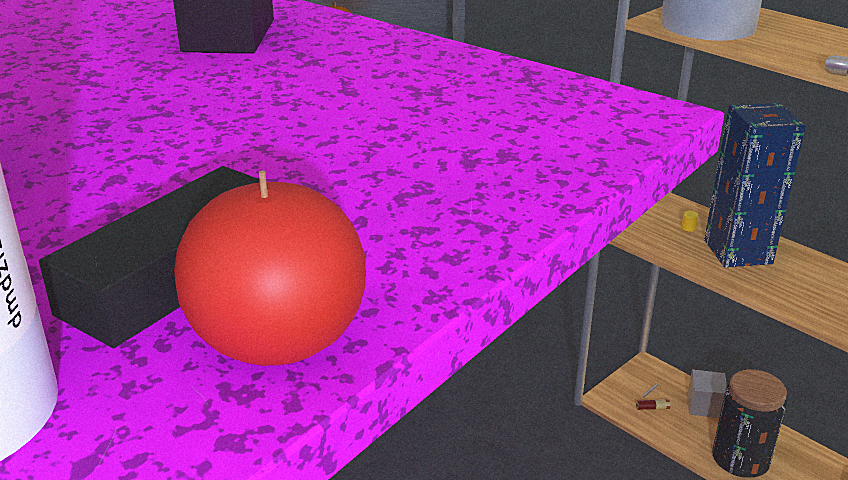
How far is it from the block seen at [129, 263] over to the spot at [135, 205] (millimetres)? Reply in plain English. They're about 108mm apart.
How much farther off is the spot at [648, 307] than the block seen at [129, 263] (millimetres)? Reply in plain English. By about 1129mm.
please estimate depth for the spot at [135, 205]
I need it in millimetres. Reply in plain English. Around 485mm.
How far from the camera would you say the spot at [218, 201] is (millimetres)? Reply in plain English. I'd say 356mm.
how far between the spot at [218, 201] and the spot at [838, 421]
I need it in millimetres. Reply in plain English. 1320mm or so.
